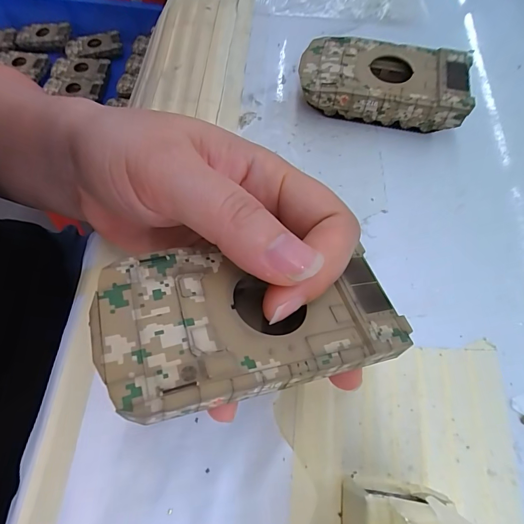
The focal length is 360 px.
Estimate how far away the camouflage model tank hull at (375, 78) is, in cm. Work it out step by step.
Edges: (298, 75), (474, 97)
Actual size ≈ 10.8 cm
Size in pixels = √((474 − 298)² + (97 − 75)²) = 177 px
Distance from the camera = focal length × actual size / size in pixels = 360 × 10.8 / 177 = 22.0 cm
